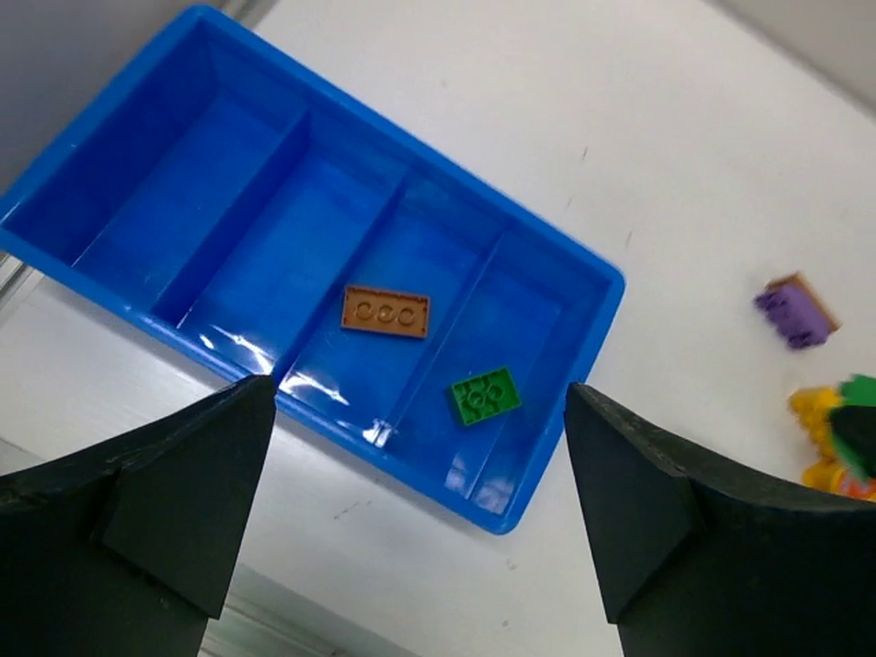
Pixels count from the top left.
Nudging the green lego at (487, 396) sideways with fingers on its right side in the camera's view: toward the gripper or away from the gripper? toward the gripper
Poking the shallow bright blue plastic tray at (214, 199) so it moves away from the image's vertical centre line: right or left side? right
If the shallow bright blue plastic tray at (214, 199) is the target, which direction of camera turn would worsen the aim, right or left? right
